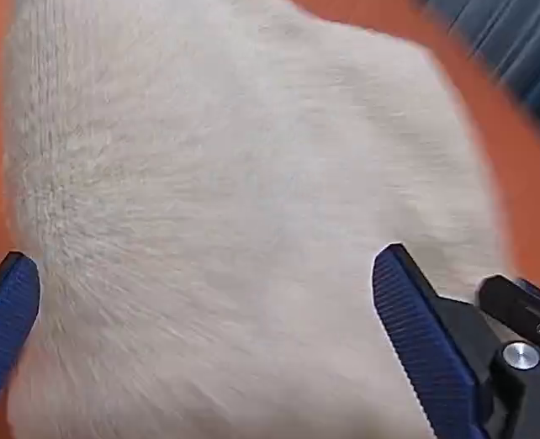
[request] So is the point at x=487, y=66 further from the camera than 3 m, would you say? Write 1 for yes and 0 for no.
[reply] 0
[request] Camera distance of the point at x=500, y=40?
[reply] 1.67 m.
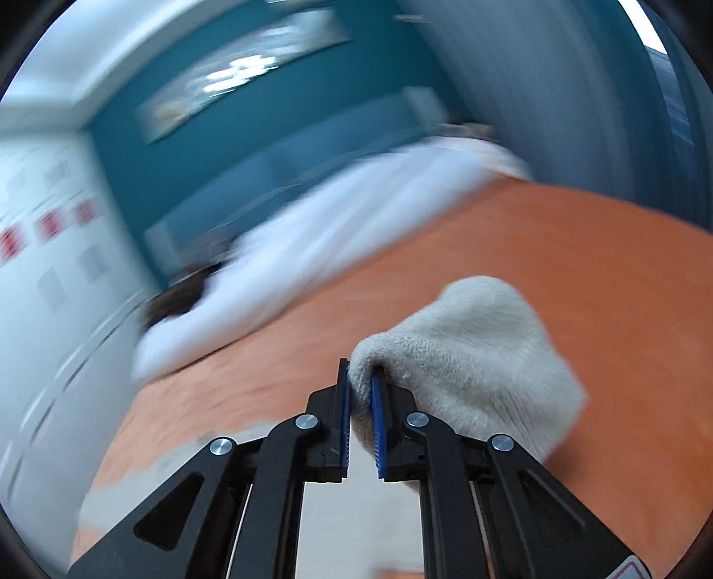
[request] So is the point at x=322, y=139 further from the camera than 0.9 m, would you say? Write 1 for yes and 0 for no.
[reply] 1
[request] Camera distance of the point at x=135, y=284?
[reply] 1.48 m.
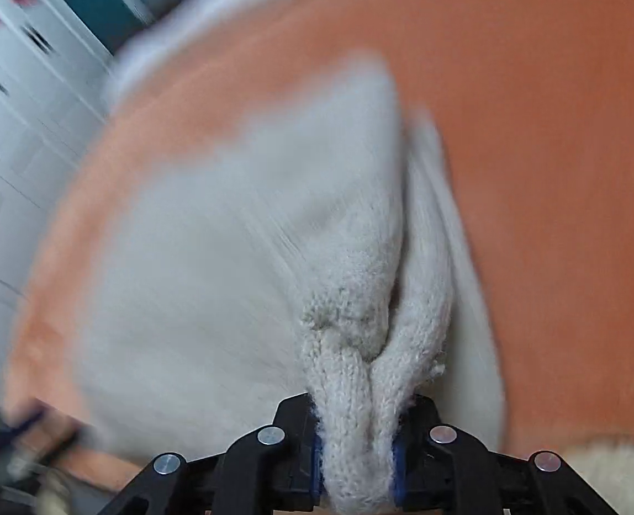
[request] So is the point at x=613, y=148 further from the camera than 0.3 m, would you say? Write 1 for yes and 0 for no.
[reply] 0
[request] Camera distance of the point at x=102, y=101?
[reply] 1.56 m.
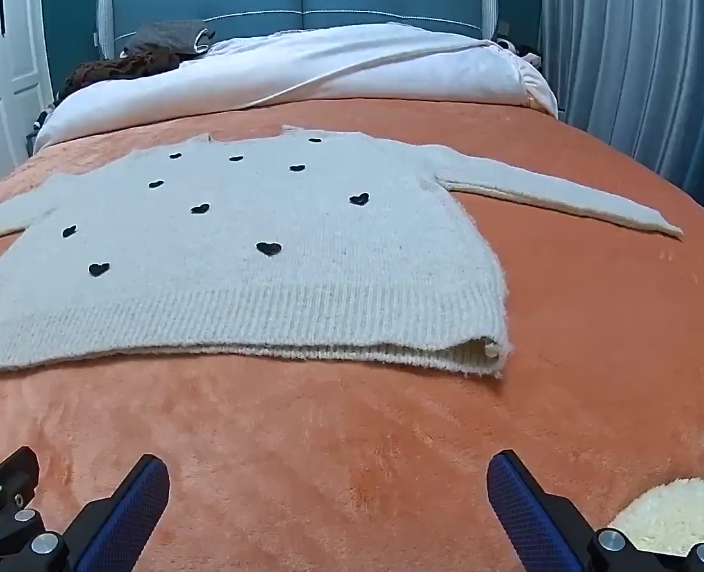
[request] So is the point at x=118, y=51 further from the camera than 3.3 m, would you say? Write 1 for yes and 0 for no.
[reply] 0
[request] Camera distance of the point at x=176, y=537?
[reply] 0.13 m.
